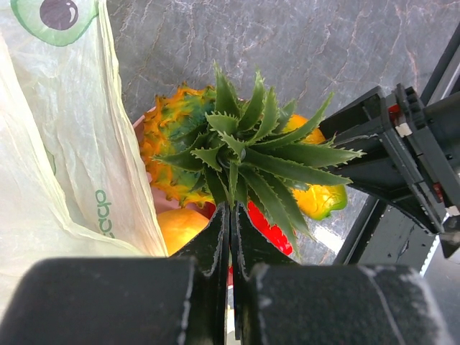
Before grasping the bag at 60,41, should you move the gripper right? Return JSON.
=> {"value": false}
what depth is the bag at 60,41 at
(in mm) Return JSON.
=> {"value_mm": 176}
